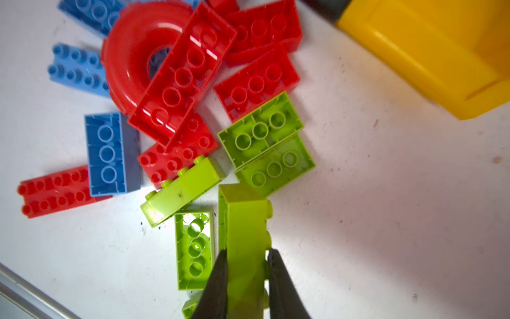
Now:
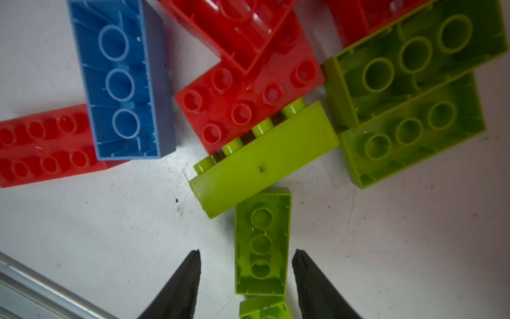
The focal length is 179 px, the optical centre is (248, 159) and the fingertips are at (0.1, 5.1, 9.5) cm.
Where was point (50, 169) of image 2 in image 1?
[61, 203]
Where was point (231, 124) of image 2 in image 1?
[166, 171]
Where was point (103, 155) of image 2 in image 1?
[94, 193]
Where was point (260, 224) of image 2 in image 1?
[192, 235]
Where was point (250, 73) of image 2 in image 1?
[170, 146]
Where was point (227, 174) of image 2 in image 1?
[161, 199]
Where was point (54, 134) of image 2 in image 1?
[67, 183]
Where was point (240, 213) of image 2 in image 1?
[178, 228]
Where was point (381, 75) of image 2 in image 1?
[247, 140]
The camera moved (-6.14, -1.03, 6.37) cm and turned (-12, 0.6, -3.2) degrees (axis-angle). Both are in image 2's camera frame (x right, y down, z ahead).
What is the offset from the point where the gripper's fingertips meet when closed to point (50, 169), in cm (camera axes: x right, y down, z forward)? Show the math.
Same point in image 1: (61, 203)
Lens distortion: small, but non-square pixels can throw off triangulation
Depth ≈ 9.5 cm
Right of the camera = (x − centre x) × depth / focal length = (50 − 248) × 9.5 / 179 = -10.5 cm
Down from the camera = (y − centre y) × depth / focal length = (169 − 159) × 9.5 / 179 = 0.5 cm
Offset = (right, down, depth) − fingertips = (-10.5, 0.5, 9.5) − (0.1, 5.1, 9.5) = (-10.6, -4.6, 0.0) cm
Between the fingers? no
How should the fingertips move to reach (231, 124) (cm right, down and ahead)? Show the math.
Same point in image 1: (166, 171)
Lens distortion: small
Corrected for the turn = (166, 171) rotated by (12, -0.6, 3.2) degrees = (163, 129)
Shift in x = 163 − 231 = -68 px
Pixels from centre = 163 − 248 = -85 px
Depth = (focal length × move right − pixels from centre × move ahead) / shift = (179 × (-6.14) − (-85) × 6.37) / (-68) = (-1099.06 − (-541.45)) / (-68) = -557.61 / (-68) = 8.2 cm
Right of the camera = (x − centre x) × depth / focal length = (231 − 248) × 8.2 / 179 = -0.8 cm
Down from the camera = (y − centre y) × depth / focal length = (124 − 159) × 8.2 / 179 = -1.6 cm
Offset = (right, down, depth) − fingertips = (-0.8, -1.6, 8.2) − (0.1, 5.1, 9.5) = (-0.9, -6.7, -1.3) cm
Between the fingers? no
